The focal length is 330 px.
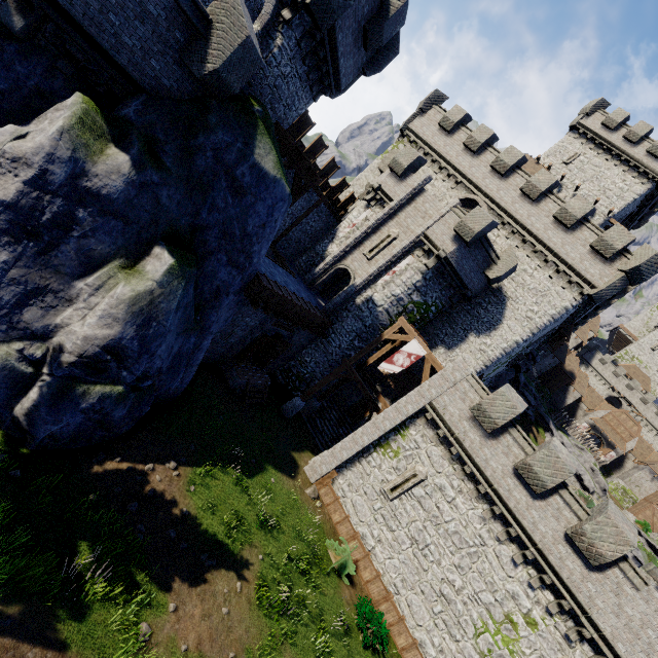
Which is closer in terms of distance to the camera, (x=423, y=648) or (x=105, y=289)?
(x=105, y=289)

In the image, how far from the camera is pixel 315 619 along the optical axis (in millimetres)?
12891

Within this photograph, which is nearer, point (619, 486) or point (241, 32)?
point (241, 32)

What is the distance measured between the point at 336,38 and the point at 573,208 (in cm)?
1853

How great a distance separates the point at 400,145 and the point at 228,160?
73.6ft

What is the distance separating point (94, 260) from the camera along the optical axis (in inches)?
351

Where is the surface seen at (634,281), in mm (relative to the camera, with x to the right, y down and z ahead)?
(18565, -2902, 19969)

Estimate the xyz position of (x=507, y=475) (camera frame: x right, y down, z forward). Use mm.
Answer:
(8230, 6760, 15180)

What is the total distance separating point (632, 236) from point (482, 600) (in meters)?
21.8

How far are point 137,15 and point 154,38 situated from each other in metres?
0.50

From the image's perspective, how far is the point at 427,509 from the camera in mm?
16625

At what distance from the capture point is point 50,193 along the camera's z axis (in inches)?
314

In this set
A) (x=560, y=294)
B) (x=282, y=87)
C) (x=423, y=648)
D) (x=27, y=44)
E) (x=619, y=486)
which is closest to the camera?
(x=27, y=44)

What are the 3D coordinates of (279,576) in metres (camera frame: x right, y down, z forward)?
(-1.95, 9.66, 12.85)

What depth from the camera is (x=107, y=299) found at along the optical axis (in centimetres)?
904

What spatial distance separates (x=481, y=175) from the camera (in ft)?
81.4

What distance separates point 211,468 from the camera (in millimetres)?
13492

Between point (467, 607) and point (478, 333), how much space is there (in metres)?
15.3

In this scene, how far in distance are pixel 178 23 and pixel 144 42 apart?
1011mm

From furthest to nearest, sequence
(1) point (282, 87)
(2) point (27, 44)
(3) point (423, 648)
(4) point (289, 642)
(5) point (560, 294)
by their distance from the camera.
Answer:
(5) point (560, 294) → (3) point (423, 648) → (1) point (282, 87) → (4) point (289, 642) → (2) point (27, 44)

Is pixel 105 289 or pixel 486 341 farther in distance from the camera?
pixel 486 341

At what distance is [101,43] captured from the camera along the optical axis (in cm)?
820

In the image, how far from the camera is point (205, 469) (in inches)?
520
